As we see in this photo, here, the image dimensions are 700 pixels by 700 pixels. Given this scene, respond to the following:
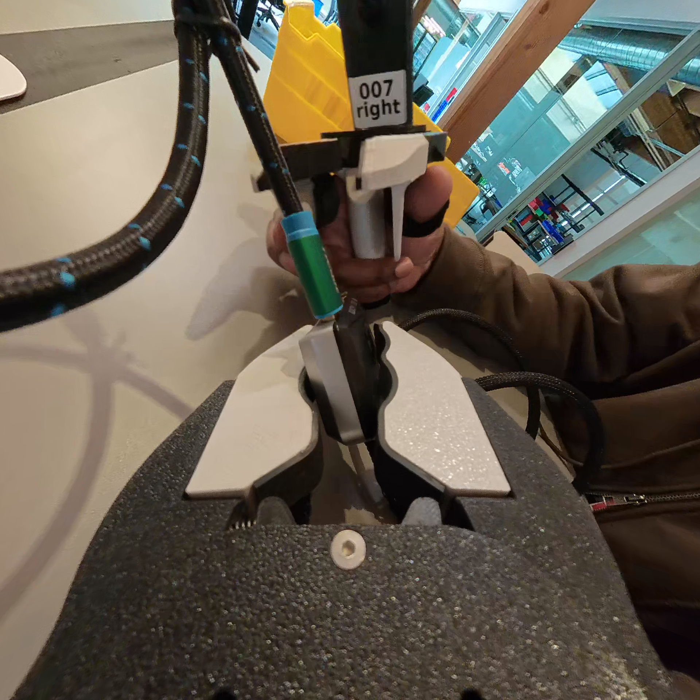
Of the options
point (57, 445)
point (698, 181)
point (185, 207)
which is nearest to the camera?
point (185, 207)

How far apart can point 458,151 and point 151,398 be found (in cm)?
191.5

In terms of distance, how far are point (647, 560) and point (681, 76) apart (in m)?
4.453

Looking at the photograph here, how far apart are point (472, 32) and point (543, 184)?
12.783 feet

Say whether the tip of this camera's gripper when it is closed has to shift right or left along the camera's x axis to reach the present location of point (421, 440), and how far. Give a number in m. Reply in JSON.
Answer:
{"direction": "right", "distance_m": 0.019}

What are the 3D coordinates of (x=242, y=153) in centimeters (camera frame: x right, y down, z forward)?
(-10.9, -19.9, 29.7)

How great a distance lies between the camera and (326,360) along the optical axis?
90 mm

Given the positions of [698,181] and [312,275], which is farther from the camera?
[698,181]

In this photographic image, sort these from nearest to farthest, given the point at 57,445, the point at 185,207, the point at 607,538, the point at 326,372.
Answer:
1. the point at 185,207
2. the point at 326,372
3. the point at 57,445
4. the point at 607,538

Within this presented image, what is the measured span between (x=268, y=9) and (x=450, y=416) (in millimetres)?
6951

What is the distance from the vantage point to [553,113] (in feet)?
11.447

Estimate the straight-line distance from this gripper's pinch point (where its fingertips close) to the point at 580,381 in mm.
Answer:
355

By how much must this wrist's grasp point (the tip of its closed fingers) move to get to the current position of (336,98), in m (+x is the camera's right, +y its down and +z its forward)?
(-0.014, -0.263, 0.175)

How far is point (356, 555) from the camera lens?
0.171ft

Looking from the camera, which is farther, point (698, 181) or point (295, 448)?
point (698, 181)

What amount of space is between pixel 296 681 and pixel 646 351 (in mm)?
427

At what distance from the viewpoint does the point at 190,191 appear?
67 mm

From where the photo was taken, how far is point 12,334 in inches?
4.74

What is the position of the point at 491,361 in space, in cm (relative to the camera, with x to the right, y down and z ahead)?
(18.0, 1.5, 37.4)

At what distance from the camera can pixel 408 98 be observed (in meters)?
0.204

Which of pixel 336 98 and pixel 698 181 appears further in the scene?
pixel 698 181

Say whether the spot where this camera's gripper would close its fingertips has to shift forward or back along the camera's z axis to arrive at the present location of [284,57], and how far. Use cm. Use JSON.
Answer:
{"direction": "forward", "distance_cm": 15.3}

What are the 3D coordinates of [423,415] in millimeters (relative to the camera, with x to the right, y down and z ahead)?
(20, 18, 80)

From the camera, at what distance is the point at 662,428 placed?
0.910ft

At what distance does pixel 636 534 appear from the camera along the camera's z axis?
0.897 feet

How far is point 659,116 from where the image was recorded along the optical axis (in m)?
3.471

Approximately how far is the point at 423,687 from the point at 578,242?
113.34 inches
